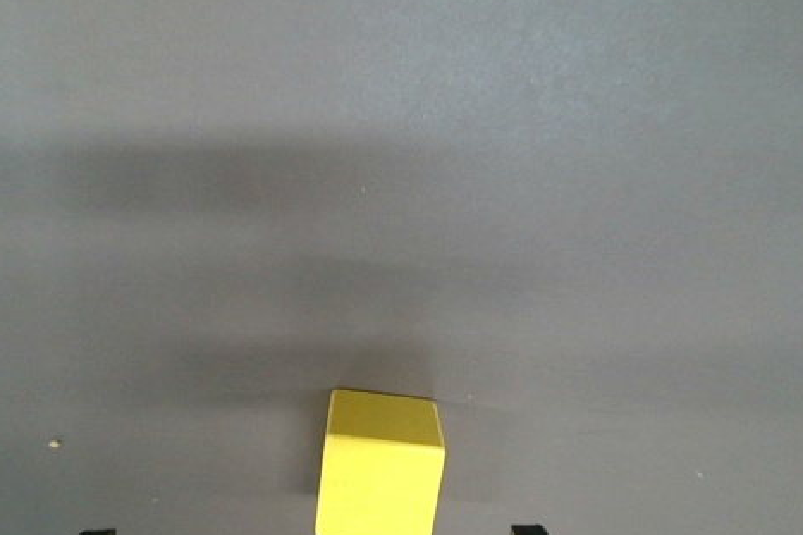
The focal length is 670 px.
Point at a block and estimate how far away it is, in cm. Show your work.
Position in the image: (382, 470)
Edges: (322, 463), (442, 477)
Span in the image = sqrt((442 - 322)^2 + (477 - 463)^2) = 121 px
Real span: about 4.9 cm
Distance from the camera = focal length * real span / span in the image = 670 * 4.9 / 121 = 27.1 cm
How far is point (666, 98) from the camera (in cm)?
27.3
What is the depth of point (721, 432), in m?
0.313
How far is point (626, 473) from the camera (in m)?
0.322
